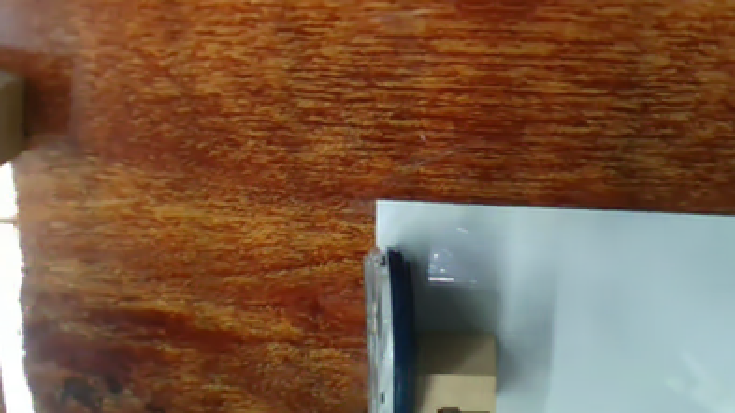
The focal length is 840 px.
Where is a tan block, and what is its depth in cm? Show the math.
Pixel: (457, 354)
Opposite edges: (417, 387), (496, 387)
Span in the image = 496 - 417 = 79 px
Physical span ≈ 2.8 cm
Distance from the camera = focal length · physical span / span in the image = 840 · 2.8 / 79 = 29.8 cm
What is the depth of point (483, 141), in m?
0.302
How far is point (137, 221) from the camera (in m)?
0.322
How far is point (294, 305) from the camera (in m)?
0.330
